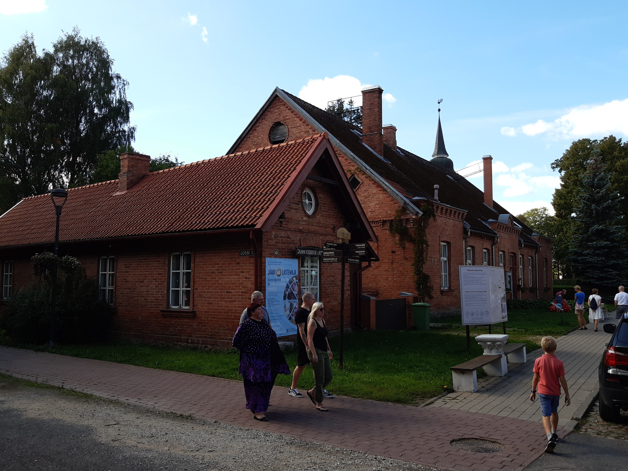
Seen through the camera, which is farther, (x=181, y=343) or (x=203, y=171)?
(x=203, y=171)

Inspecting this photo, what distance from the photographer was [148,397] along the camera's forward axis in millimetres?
8273

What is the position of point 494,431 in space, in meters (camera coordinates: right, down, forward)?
(2.29, 2.49, 6.64)

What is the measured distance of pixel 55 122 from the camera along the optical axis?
33.7 m

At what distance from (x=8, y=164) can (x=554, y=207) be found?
141 ft

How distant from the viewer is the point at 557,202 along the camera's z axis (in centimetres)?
4575

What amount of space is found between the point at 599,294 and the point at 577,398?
30779 mm

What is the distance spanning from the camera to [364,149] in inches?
971

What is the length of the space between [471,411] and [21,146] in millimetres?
33433

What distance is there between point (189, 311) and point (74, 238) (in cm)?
533

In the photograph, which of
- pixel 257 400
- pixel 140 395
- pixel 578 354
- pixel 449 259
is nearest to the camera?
pixel 257 400

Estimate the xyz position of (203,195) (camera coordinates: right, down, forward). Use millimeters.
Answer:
(-3177, -1139, 14984)

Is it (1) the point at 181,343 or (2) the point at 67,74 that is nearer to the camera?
(1) the point at 181,343

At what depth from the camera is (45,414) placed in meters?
7.24

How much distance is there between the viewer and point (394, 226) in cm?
2077

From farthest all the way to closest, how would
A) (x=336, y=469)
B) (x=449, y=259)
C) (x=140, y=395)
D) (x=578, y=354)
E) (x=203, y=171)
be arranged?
(x=449, y=259) → (x=203, y=171) → (x=578, y=354) → (x=140, y=395) → (x=336, y=469)

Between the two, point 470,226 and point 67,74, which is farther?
point 67,74

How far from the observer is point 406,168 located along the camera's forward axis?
2680 centimetres

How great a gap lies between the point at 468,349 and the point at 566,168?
128 feet

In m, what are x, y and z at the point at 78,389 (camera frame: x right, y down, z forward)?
(-3.99, 2.61, 8.84)

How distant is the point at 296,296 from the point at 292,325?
0.76 metres

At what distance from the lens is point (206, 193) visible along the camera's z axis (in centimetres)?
1505

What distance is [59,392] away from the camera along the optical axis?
878cm
